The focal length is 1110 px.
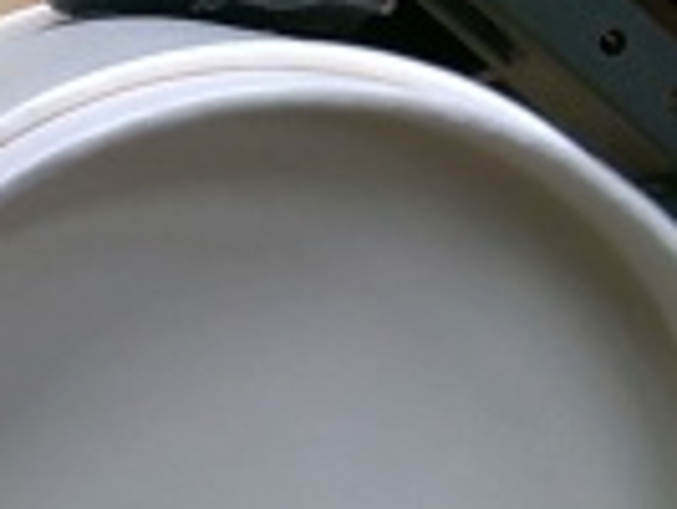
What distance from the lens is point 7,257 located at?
69mm

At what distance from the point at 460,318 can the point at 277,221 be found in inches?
0.57

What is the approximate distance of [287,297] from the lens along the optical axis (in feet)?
0.248

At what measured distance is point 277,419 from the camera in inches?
3.01

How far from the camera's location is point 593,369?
81mm

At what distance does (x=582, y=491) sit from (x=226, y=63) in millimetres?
39

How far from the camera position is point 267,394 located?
7.6cm

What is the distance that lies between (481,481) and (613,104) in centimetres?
6.6

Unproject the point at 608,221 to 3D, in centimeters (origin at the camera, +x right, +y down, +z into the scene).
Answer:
(1.7, -0.2, 7.7)

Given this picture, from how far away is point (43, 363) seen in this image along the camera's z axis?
72mm

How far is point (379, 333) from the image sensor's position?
7.8cm

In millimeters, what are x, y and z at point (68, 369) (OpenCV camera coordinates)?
(-18, 8, 72)

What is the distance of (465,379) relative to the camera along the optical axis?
0.260 ft

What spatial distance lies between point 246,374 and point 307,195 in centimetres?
1.3

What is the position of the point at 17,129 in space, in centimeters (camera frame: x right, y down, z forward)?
(-2.0, -0.8, 6.8)

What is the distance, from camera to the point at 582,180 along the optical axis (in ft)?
0.246
